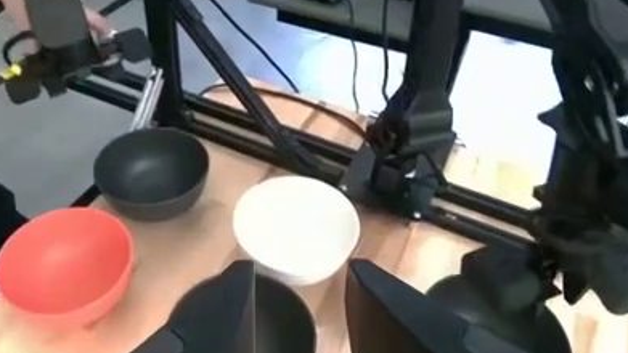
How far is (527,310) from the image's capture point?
479mm

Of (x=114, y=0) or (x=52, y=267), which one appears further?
(x=114, y=0)

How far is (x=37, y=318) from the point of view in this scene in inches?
19.64

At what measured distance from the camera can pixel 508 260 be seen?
0.485 meters

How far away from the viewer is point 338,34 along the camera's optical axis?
1056mm

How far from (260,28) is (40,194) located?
1.319m

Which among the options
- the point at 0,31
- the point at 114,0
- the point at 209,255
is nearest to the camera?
the point at 209,255

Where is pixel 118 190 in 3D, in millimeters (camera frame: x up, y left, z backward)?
(-18, 259, -663)

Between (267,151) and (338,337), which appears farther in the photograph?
(267,151)

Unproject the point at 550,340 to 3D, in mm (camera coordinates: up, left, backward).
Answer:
(-160, -227, -523)

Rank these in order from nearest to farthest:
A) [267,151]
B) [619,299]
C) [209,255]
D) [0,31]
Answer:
[619,299] → [209,255] → [267,151] → [0,31]

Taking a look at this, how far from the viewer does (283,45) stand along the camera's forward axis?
2440mm

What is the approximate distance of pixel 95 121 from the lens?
84.05 inches

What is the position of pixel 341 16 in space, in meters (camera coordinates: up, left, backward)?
(0.311, -0.050, -1.033)

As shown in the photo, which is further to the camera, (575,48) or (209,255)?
(209,255)

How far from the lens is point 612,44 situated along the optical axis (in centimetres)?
39.1

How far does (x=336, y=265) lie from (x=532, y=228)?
0.215 metres

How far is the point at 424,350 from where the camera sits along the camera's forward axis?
0.069 meters

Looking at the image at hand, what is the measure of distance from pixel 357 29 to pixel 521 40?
29.0cm

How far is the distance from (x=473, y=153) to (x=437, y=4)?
35.1cm

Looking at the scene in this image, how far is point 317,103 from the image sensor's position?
0.915m

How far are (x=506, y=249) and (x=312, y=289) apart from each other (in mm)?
239

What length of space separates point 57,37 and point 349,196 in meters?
0.423
